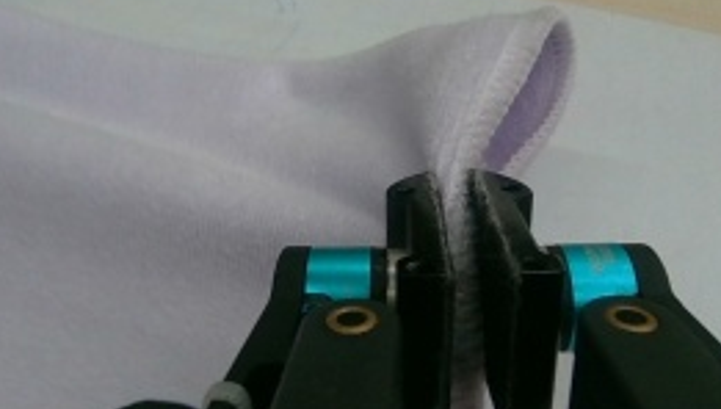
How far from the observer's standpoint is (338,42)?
0.225m

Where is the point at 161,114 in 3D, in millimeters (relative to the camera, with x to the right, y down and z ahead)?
(-60, -27, 185)

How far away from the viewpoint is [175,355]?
0.488ft

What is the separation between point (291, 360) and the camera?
0.206ft

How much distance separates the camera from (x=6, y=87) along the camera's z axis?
19.7 cm

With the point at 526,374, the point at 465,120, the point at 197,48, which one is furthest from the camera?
the point at 197,48

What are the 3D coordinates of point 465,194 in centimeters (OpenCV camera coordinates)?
(1.8, -0.2, 10.0)

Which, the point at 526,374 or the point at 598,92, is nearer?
the point at 526,374

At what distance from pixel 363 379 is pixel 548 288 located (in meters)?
0.028

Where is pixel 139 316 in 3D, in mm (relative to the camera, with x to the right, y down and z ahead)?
(-56, 29, 157)

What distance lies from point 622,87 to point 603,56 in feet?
0.056

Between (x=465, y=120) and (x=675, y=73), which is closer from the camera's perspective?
(x=465, y=120)

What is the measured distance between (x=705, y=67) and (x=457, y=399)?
0.589 ft

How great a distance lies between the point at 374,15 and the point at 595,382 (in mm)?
196

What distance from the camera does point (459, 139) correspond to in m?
0.110

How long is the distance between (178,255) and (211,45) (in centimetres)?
10.1

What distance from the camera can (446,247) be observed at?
0.273 ft

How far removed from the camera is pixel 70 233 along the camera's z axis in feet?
0.551

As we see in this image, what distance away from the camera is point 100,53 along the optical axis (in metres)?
0.196

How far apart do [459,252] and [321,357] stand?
0.036 metres

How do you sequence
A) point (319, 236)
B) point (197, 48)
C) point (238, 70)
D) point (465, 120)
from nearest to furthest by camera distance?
point (465, 120)
point (319, 236)
point (238, 70)
point (197, 48)

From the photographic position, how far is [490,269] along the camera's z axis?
3.32 inches

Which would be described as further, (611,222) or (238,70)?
(238,70)
